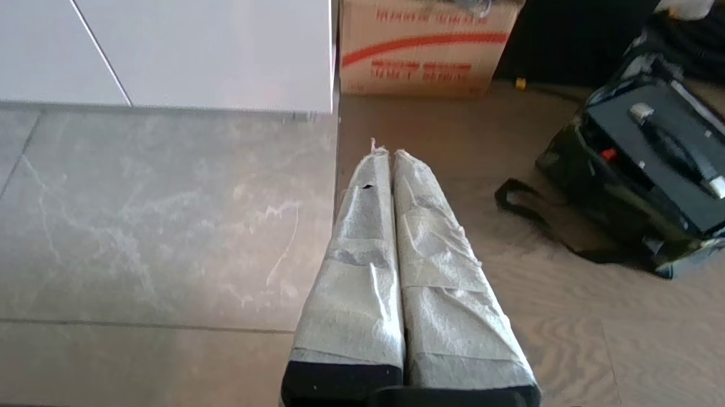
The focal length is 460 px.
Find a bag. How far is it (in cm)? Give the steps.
Position in the image: (651, 166)
Opposite edges: (587, 258), (721, 117)
Span in pixels = sqrt((721 - 587)**2 + (258 - 117)**2) = 195 px
True span ~ 32.1 cm
Depth = focal length * true span / span in pixels = 460 * 32.1 / 195 = 75.7 cm
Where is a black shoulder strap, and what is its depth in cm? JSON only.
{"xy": [598, 255], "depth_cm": 77.9}
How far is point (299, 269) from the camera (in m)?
0.768
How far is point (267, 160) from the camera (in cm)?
88.3
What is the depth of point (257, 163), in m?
0.876
